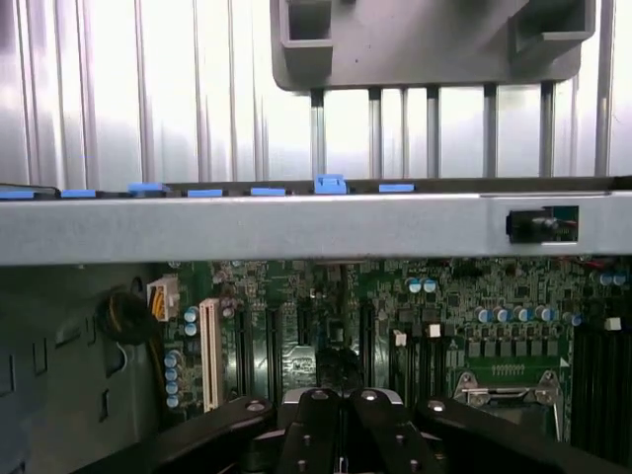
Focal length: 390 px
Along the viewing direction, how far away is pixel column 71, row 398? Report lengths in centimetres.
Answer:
17.4
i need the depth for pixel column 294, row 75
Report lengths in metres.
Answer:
0.256
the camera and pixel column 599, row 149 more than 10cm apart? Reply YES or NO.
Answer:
YES
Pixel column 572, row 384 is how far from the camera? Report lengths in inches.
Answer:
10.2
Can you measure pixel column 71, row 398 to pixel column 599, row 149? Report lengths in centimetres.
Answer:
35.1
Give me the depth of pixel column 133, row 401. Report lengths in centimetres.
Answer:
23.2
